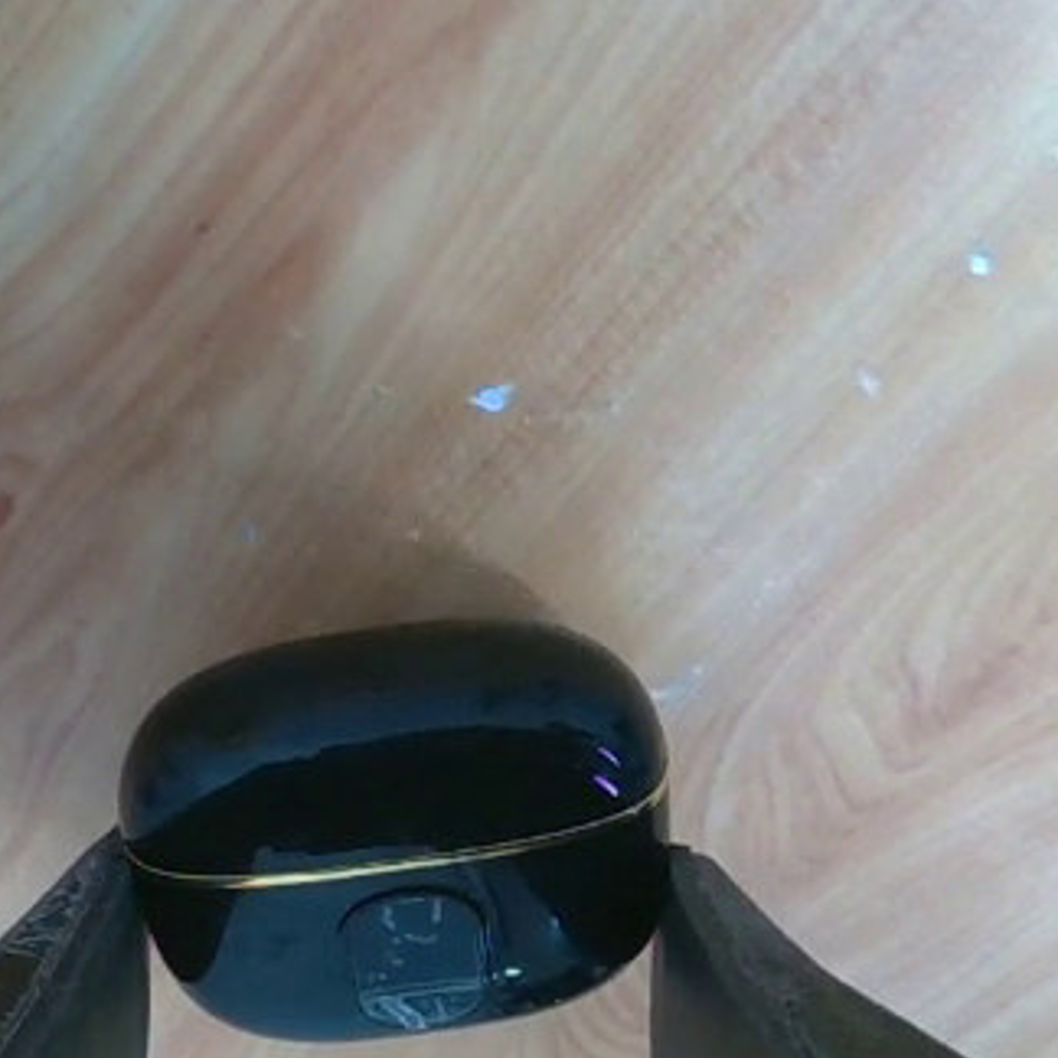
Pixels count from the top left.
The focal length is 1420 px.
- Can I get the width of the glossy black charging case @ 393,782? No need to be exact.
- 5 centimetres
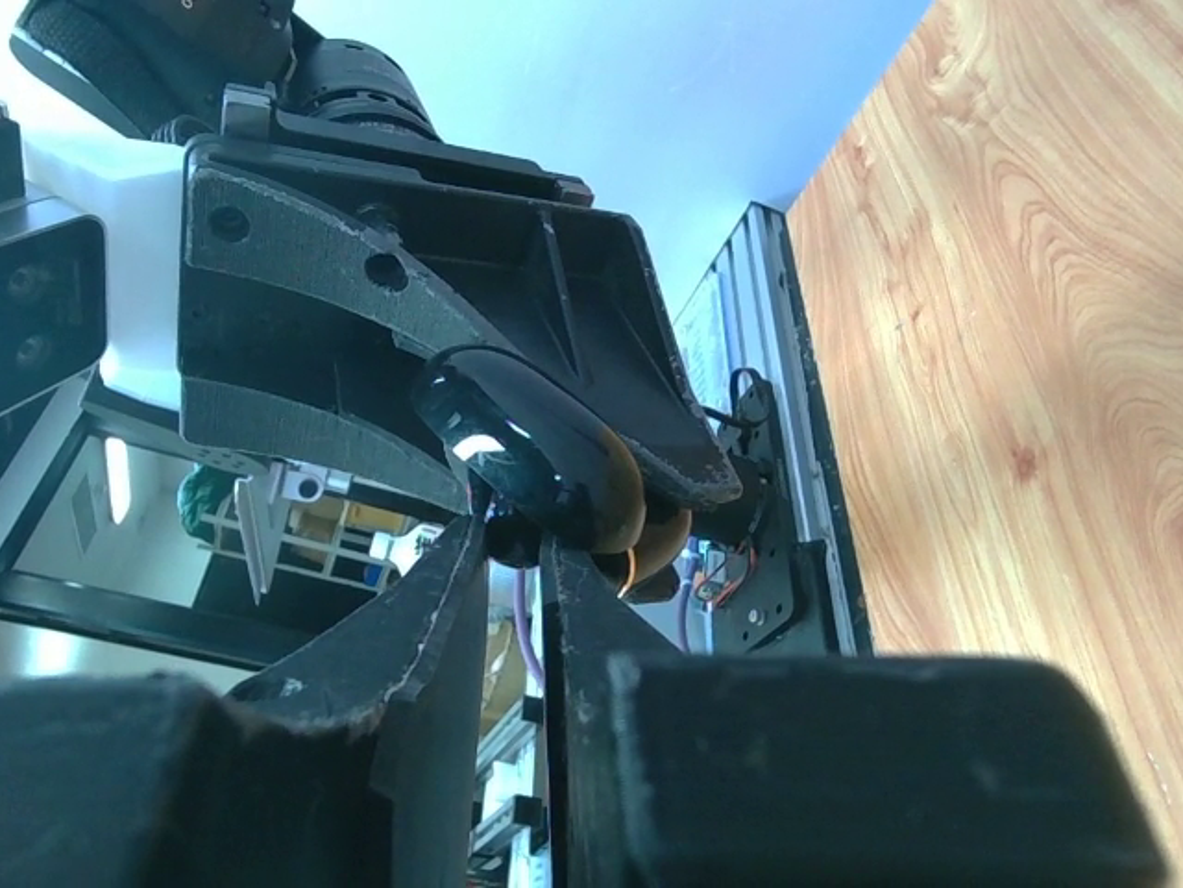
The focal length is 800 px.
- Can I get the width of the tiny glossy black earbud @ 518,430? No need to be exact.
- 2 centimetres
